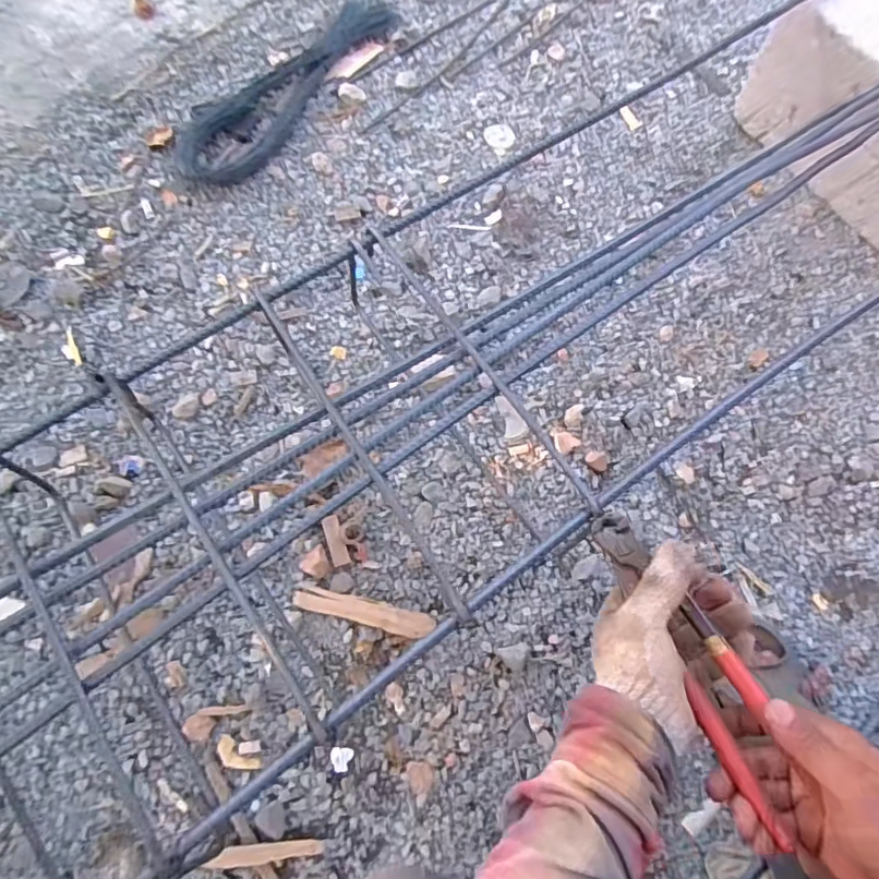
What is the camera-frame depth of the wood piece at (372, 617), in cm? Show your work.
Opposite edges: (294, 592), (433, 630)
Actual span across the line of sight ≈ 15.4 cm
Apparent span = √((433 − 294)² + (630 − 592)²) = 144 px
Focal length ≈ 610 px
Distance = focal length × actual span / apparent span = 610 × 15.4 / 144 = 65.2 cm
